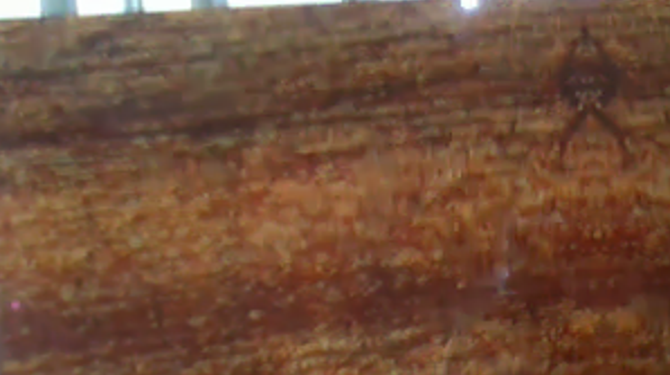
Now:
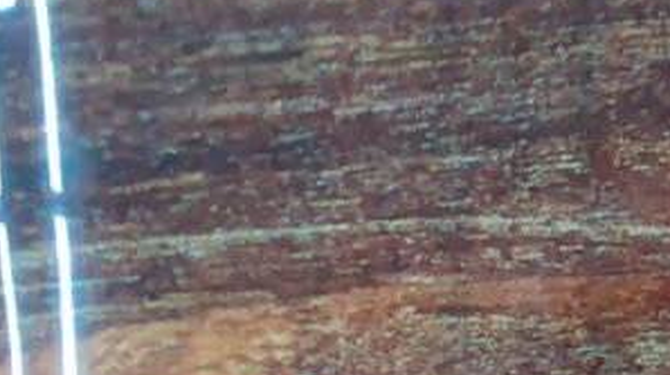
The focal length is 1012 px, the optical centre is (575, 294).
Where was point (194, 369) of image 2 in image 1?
out of view
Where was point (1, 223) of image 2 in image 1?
out of view
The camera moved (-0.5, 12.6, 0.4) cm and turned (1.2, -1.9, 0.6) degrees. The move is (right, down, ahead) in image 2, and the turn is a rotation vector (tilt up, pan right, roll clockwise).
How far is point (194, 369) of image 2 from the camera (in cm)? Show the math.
Match in image 1: out of view, so can't triangulate
Depth by eye ≈ 27.8 cm
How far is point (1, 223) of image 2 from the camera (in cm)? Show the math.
Match in image 1: out of view, so can't triangulate
Depth by eye ≈ 27.7 cm
